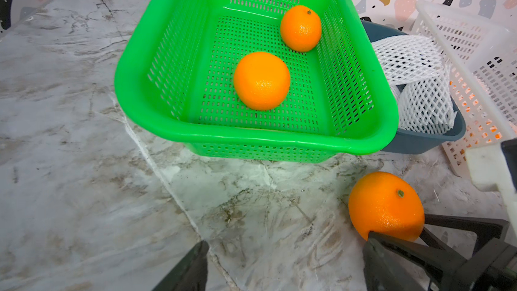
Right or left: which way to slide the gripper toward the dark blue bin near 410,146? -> Right.
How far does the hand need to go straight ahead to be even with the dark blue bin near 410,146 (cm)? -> 18.6 centimetres.
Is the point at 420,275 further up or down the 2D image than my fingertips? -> Down.
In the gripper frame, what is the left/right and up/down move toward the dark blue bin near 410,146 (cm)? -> Right: 17.6 centimetres and down: 5.4 centimetres.
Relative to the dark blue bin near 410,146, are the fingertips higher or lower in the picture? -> Lower.
